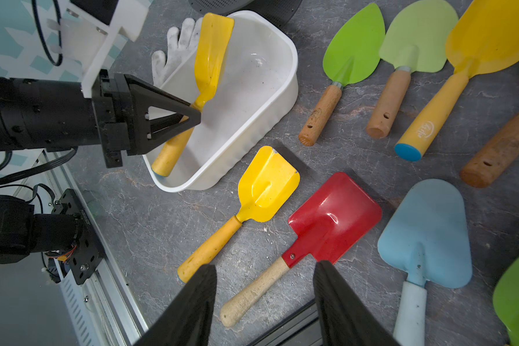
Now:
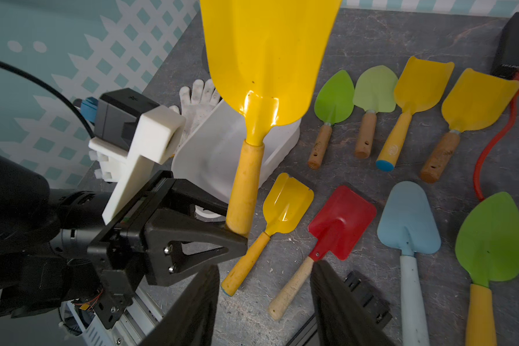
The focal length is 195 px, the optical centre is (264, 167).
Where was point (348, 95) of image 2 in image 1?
[374, 44]
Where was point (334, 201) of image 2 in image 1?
[327, 192]
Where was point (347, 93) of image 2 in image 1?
[374, 40]
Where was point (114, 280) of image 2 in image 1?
moved
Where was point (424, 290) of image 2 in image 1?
[429, 332]
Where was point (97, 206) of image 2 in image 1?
moved
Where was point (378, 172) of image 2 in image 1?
[397, 161]
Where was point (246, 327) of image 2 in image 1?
hidden
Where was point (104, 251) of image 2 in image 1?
moved
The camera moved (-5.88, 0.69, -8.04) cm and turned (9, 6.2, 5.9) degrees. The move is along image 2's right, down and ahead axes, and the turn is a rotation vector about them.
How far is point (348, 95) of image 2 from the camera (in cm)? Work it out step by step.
Same point in image 1: (374, 44)
Lens distortion: small, but non-square pixels can throw off triangulation
Estimated depth ≈ 37.2 cm
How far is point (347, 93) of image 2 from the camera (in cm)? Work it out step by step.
Same point in image 1: (374, 40)
Lens distortion: small, but non-square pixels can throw off triangulation
Estimated depth ≈ 37.3 cm
